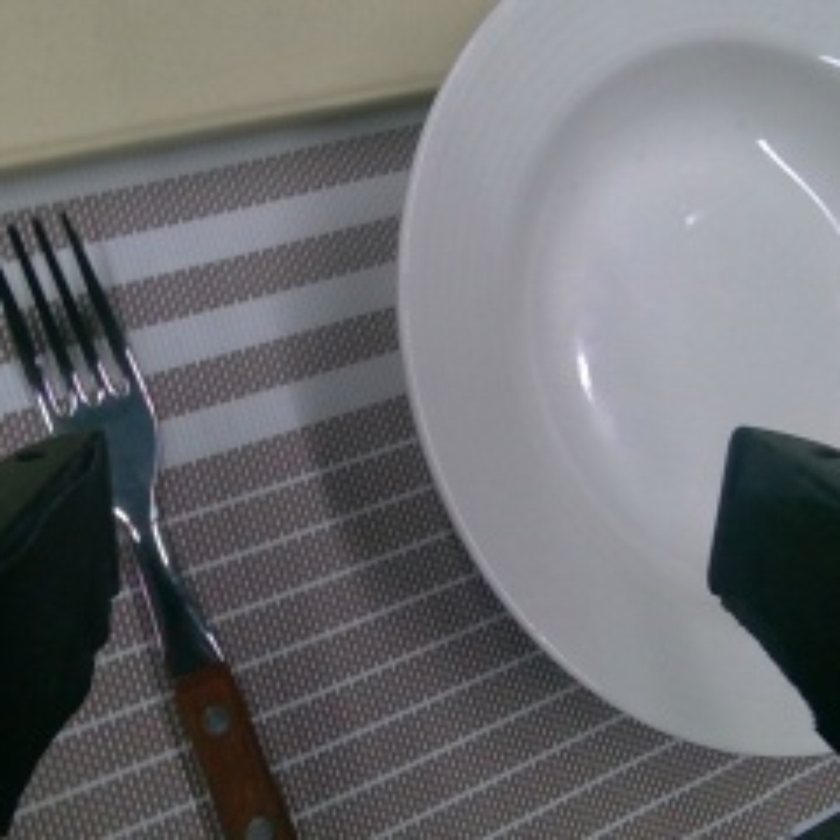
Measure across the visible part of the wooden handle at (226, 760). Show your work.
Real size ≈ 1.3 cm
Opposite edges: (204, 770), (259, 748)
Apparent size = sqrt((259 - 204)^2 + (770 - 748)^2) = 59 px
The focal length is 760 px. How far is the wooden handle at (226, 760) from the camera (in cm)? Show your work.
Depth = focal length * real size / apparent size = 760 * 1.3 / 59 = 16.7 cm
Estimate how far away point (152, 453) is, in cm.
17.9
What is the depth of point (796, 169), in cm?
22.3
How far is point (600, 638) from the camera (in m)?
0.171
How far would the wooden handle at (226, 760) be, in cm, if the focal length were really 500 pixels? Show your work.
Depth = focal length * real size / apparent size = 500 * 1.3 / 59 = 11.0 cm
